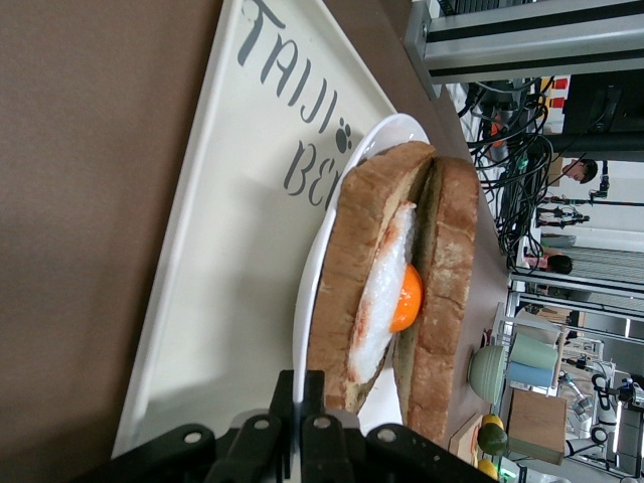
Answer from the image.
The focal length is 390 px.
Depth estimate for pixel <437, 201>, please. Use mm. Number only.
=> 187
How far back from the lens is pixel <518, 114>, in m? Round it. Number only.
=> 0.59
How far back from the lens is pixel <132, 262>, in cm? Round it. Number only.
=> 12
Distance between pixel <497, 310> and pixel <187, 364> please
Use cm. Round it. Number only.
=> 112
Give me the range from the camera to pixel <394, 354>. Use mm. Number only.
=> 207
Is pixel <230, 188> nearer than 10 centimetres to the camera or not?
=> no
